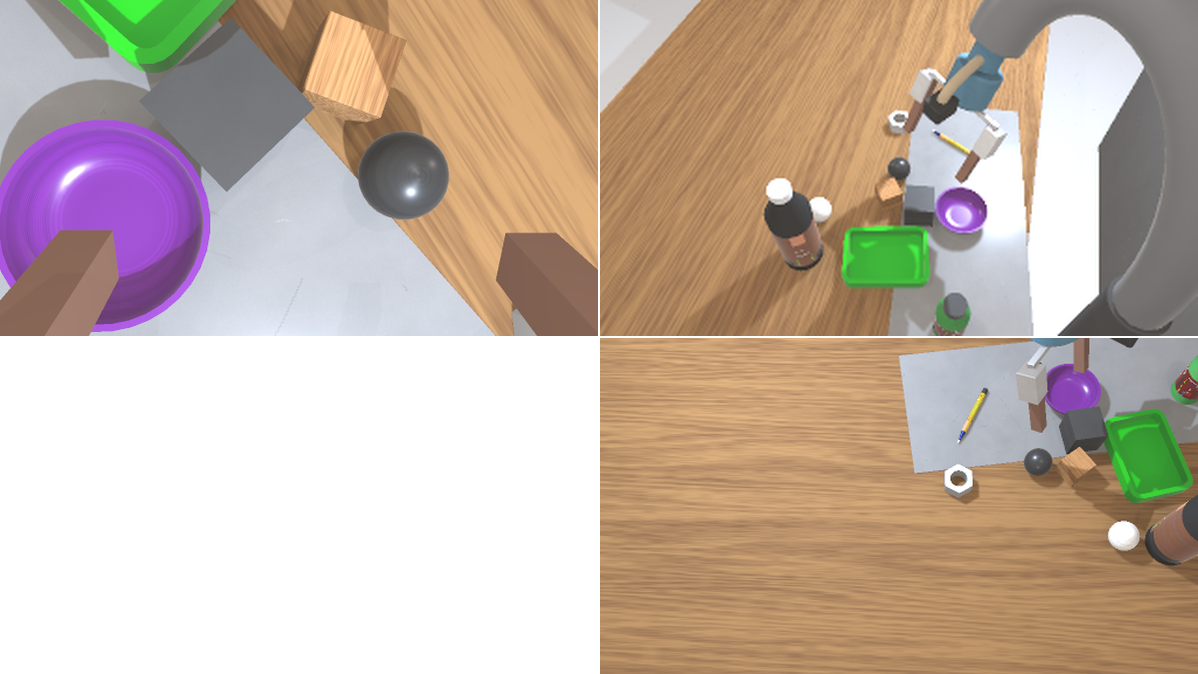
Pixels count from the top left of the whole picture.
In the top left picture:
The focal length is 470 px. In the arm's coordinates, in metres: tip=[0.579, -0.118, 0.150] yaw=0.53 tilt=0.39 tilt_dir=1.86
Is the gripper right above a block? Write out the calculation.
Block: pixel (227, 104)
Where the gripper would land: (273, 216)
Offset right in the image ≈ -0.022 m
Offset up in the image ≈ 0.047 m
Image right, in the arm's axes = (cos(yaw), sin(yaw)) = (cos(0.53), sin(0.53)) = (0.863, 0.506)
Image up, in the arm's axes = (-sin(yaw), cos(yaw)) = (-0.506, 0.863)
Move = offset right · image right + offset up · image up = -0.022 · (0.863, 0.506) + 0.047 · (-0.506, 0.863) = (-0.043, 0.029) m
Target = tip + move = (0.579, -0.118) + (-0.043, 0.029) = (0.536, -0.089) m
Length of the move = √((-0.043)² + 0.029²) = 0.052 m
Lined up (within 0.02 m)? 0.052 ≥ 0.02, so no
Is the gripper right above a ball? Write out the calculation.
Ball: pixel (403, 175)
Where the gripper would land: (273, 216)
Offset right in the image ≈ 0.049 m
Offset up in the image ≈ 0.021 m
Image right, in the arm's axes = (cos(yaw), sin(yaw)) = (cos(0.53), sin(0.53)) = (0.863, 0.506)
Image up, in the arm's axes = (-sin(yaw), cos(yaw)) = (-0.506, 0.863)
Move = offset right · image right + offset up · image up = 0.049 · (0.863, 0.506) + 0.021 · (-0.506, 0.863) = (0.032, 0.043) m
Target = tip + move = (0.579, -0.118) + (0.032, 0.043) = (0.611, -0.075) m
Length of the move = √(0.032² + 0.043²) = 0.054 m
Lined up (within 0.02 m)? 0.054 ≥ 0.02, so no
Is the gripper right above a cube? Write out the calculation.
Cube: pixel (350, 69)
Where the gripper would land: (273, 216)
Offset right in the image ≈ 0.028 m
Offset up in the image ≈ 0.064 m
Image right, in the arm's axes = (cos(yaw), sin(yaw)) = (cos(0.53), sin(0.53)) = (0.863, 0.506)
Image up, in the arm's axes = (-sin(yaw), cos(yaw)) = (-0.506, 0.863)
Move = offset right · image right + offset up · image up = 0.028 · (0.863, 0.506) + 0.064 · (-0.506, 0.863) = (-0.008, 0.069) m
Target = tip + move = (0.579, -0.118) + (-0.008, 0.069) = (0.571, -0.049) m
Length of the move = √((-0.008)² + 0.069²) = 0.069 m
Lined up (within 0.02 m)? 0.069 ≥ 0.02, so no
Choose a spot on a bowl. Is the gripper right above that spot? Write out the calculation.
Bowl: pixel (108, 196)
Where the gripper would land: (273, 216)
Offset right in the image ≈ -0.076 m
Offset up in the image ≈ 0.010 m
Image right, in the arm's axes = (cos(yaw), sin(yaw)) = (cos(0.53), sin(0.53)) = (0.863, 0.506)
Image up, in the arm's axes = (-sin(yaw), cos(yaw)) = (-0.506, 0.863)
Move = offset right · image right + offset up · image up = -0.076 · (0.863, 0.506) + 0.010 · (-0.506, 0.863) = (-0.071, -0.030) m
Target = tip + move = (0.579, -0.118) + (-0.071, -0.030) = (0.508, -0.148) m
Length of the move = √((-0.071)² + (-0.030)²) = 0.077 m
Lined up (within 0.02 m)? 0.077 ≥ 0.02, so no
